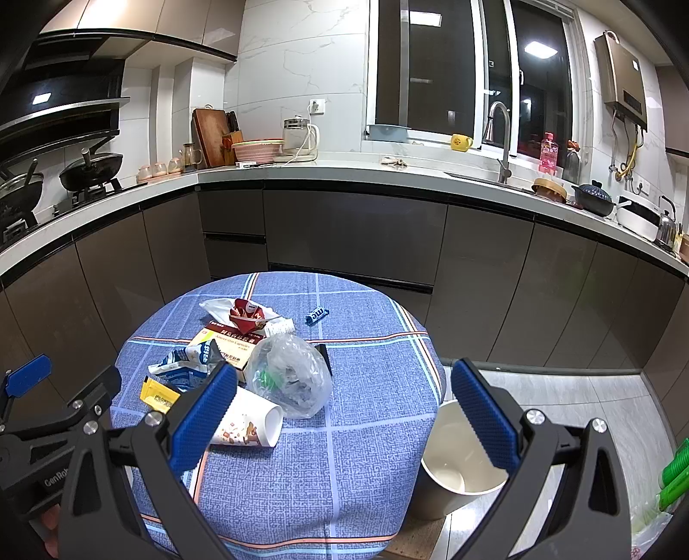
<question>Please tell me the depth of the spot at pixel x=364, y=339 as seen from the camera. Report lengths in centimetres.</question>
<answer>Around 44.2cm</answer>
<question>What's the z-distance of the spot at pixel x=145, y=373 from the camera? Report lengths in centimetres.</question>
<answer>Around 32.1cm</answer>
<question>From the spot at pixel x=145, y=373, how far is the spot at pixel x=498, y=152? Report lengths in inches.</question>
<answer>Around 68.5in</answer>
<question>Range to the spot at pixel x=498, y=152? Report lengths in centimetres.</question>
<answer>Around 119.6cm</answer>
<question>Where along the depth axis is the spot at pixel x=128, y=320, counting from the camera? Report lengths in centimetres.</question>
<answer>Around 73.4cm</answer>
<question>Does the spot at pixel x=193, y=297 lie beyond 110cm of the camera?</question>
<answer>No</answer>
